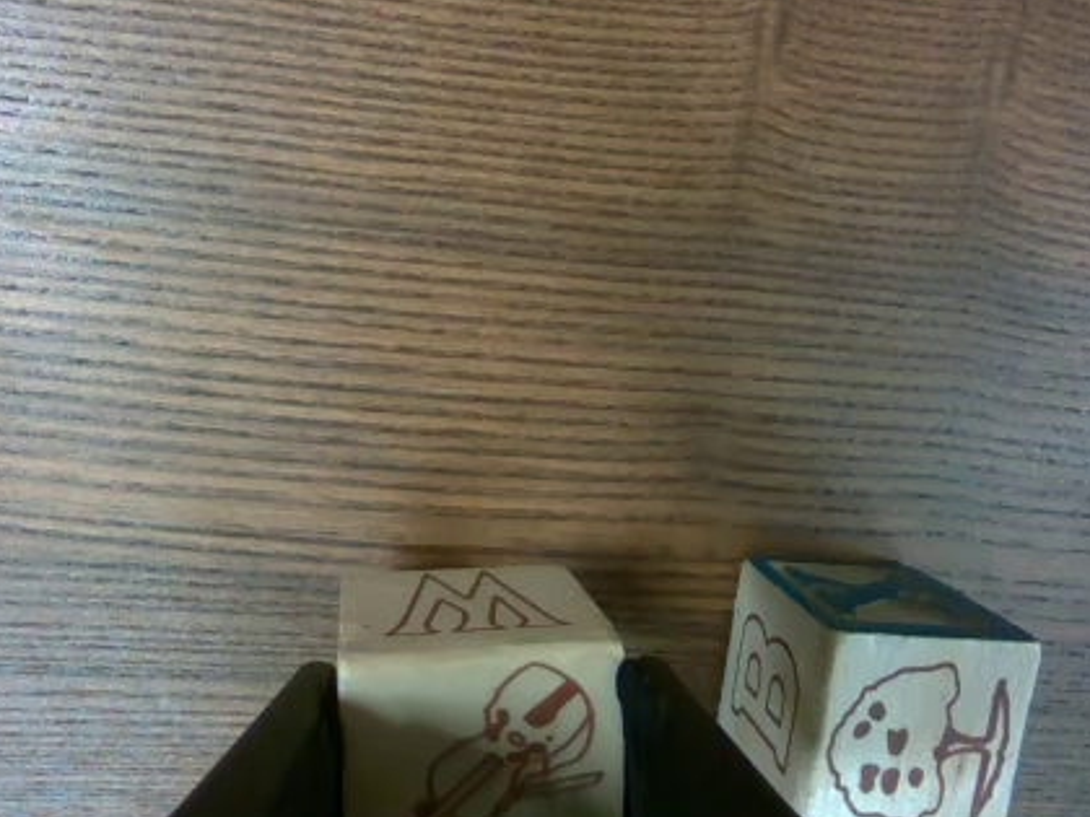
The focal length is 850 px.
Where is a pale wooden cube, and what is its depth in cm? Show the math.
Pixel: (478, 649)
Edges: (343, 719), (621, 719)
Size in pixels = 621 - 343 = 278 px
Actual size ≈ 2.9 cm
Distance = focal length * actual size / size in pixels = 850 * 2.9 / 278 = 8.9 cm
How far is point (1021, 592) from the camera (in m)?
0.140
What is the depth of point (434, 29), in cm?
11.8
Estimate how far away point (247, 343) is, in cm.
12.3
